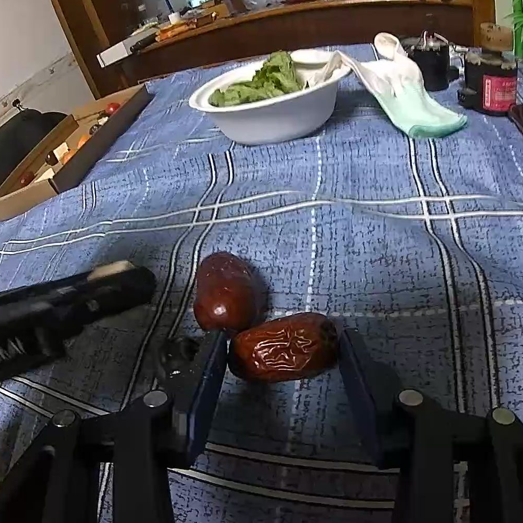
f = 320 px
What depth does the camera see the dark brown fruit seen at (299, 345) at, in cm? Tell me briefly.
Approximately 10.7cm.
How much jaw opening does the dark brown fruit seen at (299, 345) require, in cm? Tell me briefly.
Around 2.3cm, I'd say.
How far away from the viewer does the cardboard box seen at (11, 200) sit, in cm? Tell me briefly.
31.2cm.
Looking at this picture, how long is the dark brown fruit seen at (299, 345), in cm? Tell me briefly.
around 3.9cm
